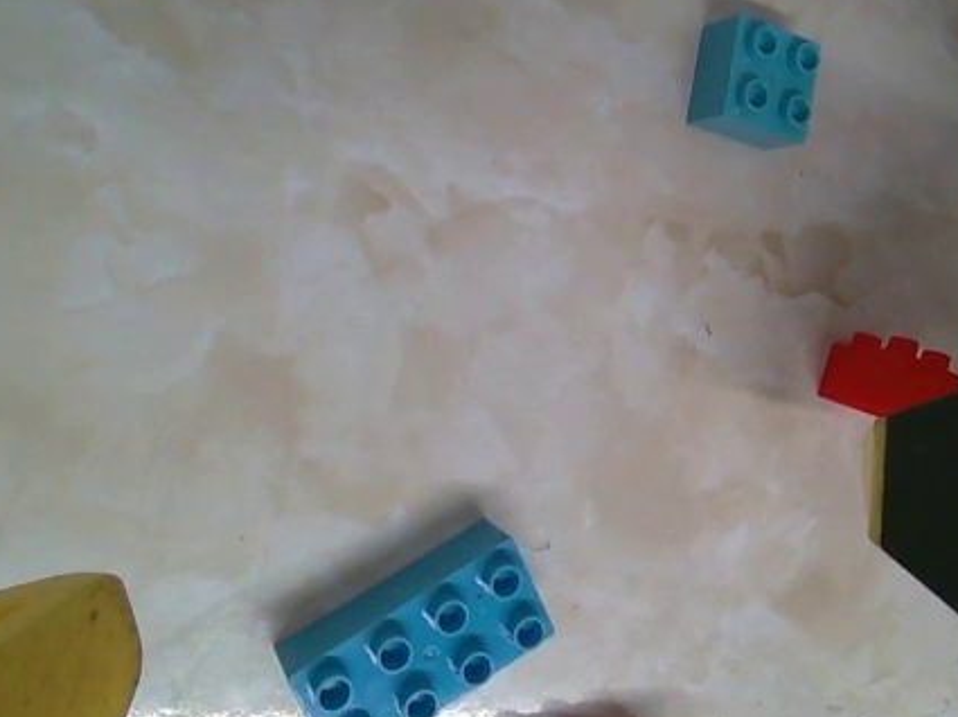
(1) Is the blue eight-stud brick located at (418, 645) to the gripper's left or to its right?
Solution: left
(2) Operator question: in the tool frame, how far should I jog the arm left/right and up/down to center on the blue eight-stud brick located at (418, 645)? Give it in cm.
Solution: 4.0 to the left and 10.2 down
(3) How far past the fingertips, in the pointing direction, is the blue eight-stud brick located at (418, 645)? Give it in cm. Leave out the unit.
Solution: 9.1
